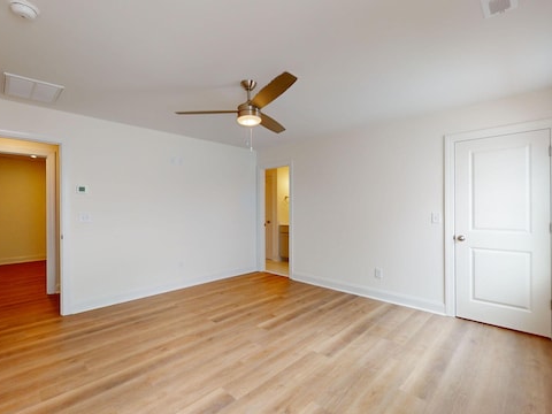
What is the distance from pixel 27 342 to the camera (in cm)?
261

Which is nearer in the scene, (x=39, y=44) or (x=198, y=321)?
(x=39, y=44)

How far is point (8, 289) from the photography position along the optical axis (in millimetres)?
4337

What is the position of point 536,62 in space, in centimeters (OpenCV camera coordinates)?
(202, -113, 242)

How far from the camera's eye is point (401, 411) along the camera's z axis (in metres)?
1.87

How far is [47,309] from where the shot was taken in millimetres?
3470

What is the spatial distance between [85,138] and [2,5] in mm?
2153

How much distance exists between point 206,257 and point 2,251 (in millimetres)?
5120

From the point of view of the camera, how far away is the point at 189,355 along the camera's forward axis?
2458 millimetres

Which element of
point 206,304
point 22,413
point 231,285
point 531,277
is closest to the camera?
point 22,413

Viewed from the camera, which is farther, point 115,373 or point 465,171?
point 465,171

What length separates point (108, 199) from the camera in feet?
12.2

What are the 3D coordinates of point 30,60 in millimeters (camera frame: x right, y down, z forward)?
(-1868, -1113, 2114)

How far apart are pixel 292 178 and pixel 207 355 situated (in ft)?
10.7

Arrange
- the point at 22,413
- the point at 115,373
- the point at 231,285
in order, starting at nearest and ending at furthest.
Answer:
1. the point at 22,413
2. the point at 115,373
3. the point at 231,285

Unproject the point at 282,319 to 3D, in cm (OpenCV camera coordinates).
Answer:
(6, 126, 330)

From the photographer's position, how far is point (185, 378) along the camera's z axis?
2.13 metres

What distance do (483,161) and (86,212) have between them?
462cm

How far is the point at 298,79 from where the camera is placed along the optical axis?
8.39 feet

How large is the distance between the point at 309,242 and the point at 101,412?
3.58m

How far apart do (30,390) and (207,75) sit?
2.66 m

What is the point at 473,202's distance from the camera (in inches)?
132
